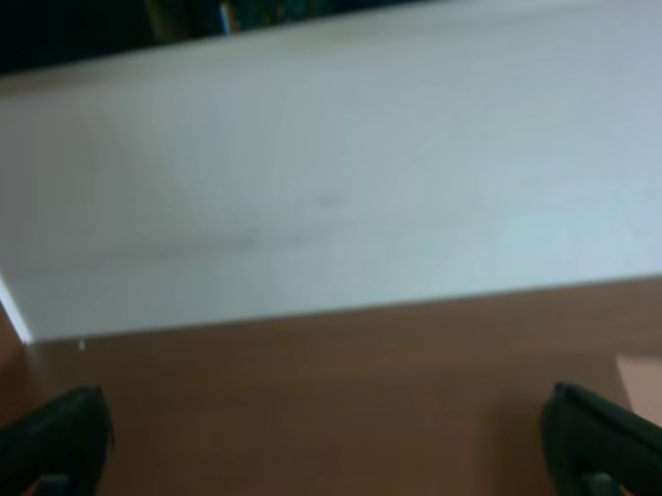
**Tell me which of the spot at (331, 48) and the spot at (291, 331) is more distant from the lens. Reply in plain English.**
The spot at (291, 331).

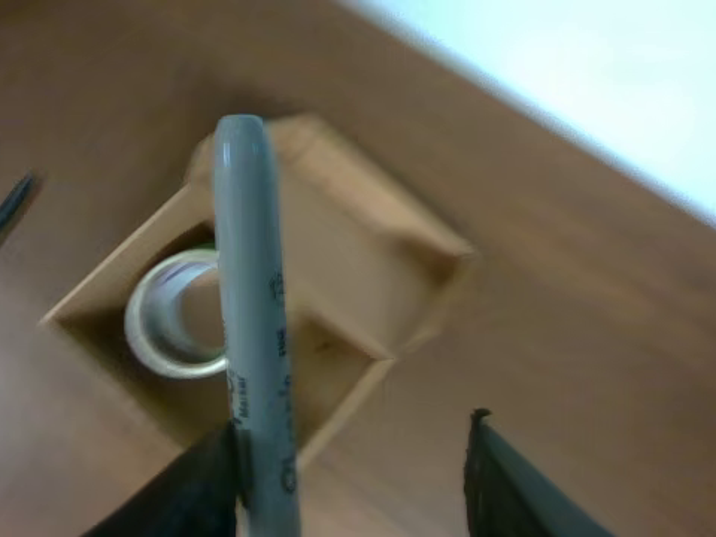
**Tell me which of the spot at (67, 428) and the spot at (618, 261) is more distant from the lens. Reply in plain English.**
The spot at (618, 261).

